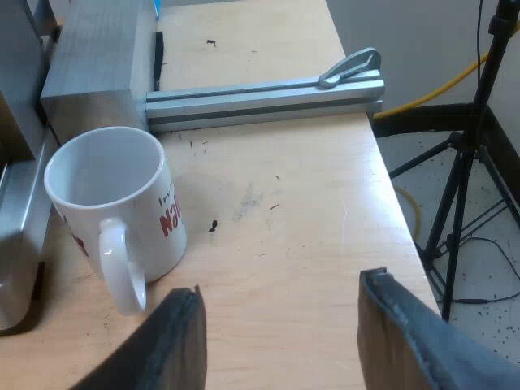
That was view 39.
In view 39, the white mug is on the left.
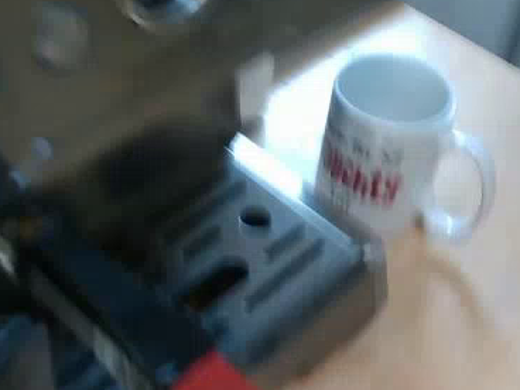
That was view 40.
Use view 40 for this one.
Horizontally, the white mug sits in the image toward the right.
